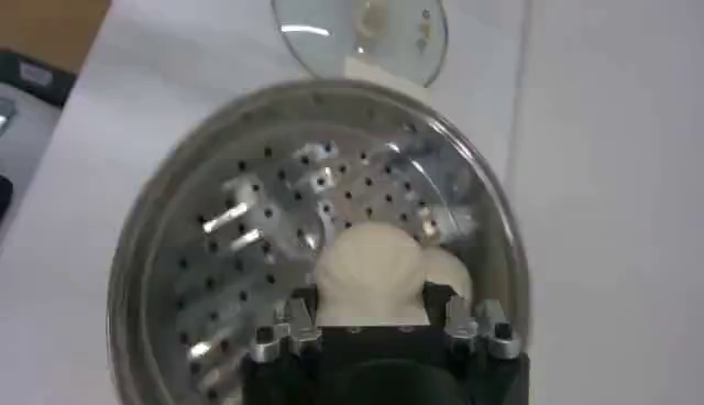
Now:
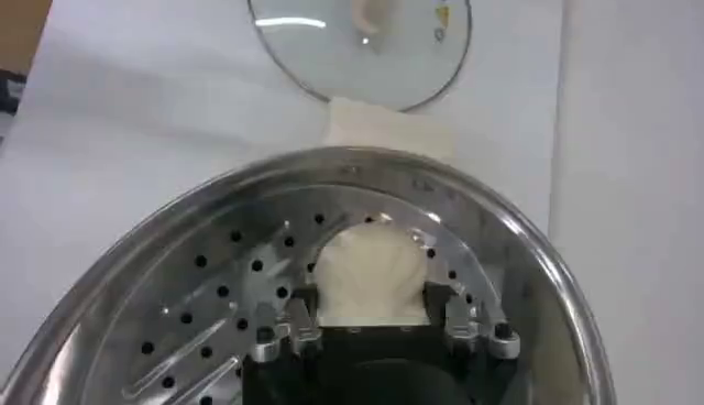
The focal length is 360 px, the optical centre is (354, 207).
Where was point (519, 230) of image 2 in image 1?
[472, 151]
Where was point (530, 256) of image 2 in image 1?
[480, 173]
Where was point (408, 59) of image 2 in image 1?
[397, 62]
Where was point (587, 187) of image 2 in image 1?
[541, 175]
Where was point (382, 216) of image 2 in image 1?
[377, 154]
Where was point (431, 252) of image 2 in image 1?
[413, 184]
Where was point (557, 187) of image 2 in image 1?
[516, 172]
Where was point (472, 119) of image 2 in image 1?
[447, 113]
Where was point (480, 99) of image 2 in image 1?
[454, 98]
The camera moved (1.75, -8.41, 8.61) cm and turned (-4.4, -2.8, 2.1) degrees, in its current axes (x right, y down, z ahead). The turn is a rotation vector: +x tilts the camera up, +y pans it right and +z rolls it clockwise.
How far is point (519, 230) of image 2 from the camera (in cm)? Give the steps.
Match in image 1: (472, 151)
Lens distortion: small
With the camera's turn undone = (472, 151) rotated by (4.4, 2.8, -2.1) degrees = (491, 116)
Shift in y = 116 − 230 = -114 px
Pixels from centre = 116 − 207 = -91 px
Depth = (focal length × move down − pixels from centre × move ahead) / shift = (360 × (-8.41) − (-91) × 8.61) / (-114) = (-3027.6 − (-783.51)) / (-114) = -2244.09 / (-114) = 19.7 cm
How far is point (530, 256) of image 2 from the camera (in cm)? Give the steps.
Match in image 1: (480, 173)
Lens distortion: small
With the camera's turn undone = (480, 173) rotated by (4.4, 2.8, -2.1) degrees = (500, 139)
Shift in y = 139 − 256 = -117 px
Pixels from centre = 139 − 207 = -68 px
Depth = (focal length × move down − pixels from centre × move ahead) / shift = (360 × (-8.41) − (-68) × 8.61) / (-117) = (-3027.6 − (-585.48)) / (-117) = -2442.12 / (-117) = 20.9 cm
